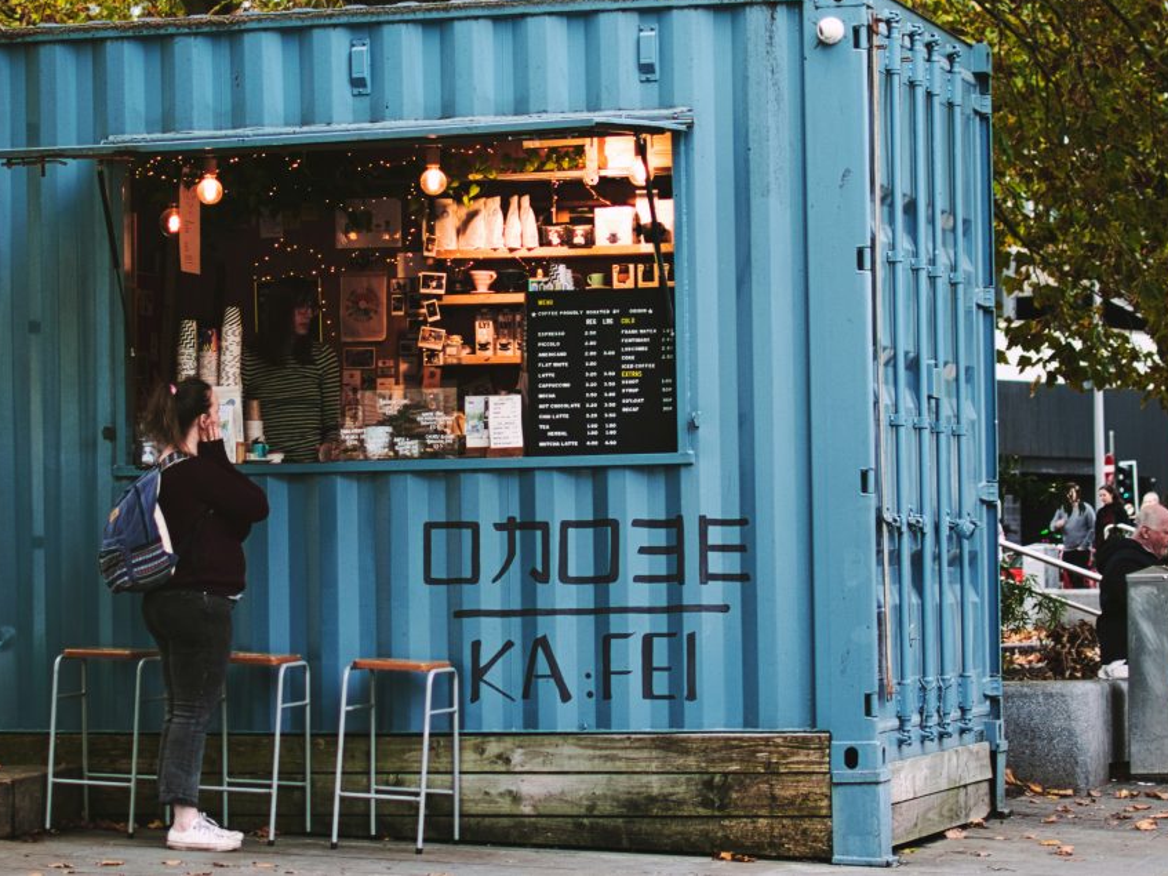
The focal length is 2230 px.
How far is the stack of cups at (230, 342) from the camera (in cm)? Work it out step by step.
Opposite edges: (232, 305), (230, 386)
Real span: about 37.7 cm
Span in pixels = sqrt((232 - 230)^2 + (386 - 305)^2) = 81 px
Distance = focal length * real span / span in pixels = 2230 * 37.7 / 81 = 1037.9 cm
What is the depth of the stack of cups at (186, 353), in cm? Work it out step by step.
Opposite edges: (187, 319), (186, 378)
Real span: about 27.4 cm
Span in pixels = sqrt((187 - 186)^2 + (378 - 319)^2) = 59 px
Distance = focal length * real span / span in pixels = 2230 * 27.4 / 59 = 1035.6 cm
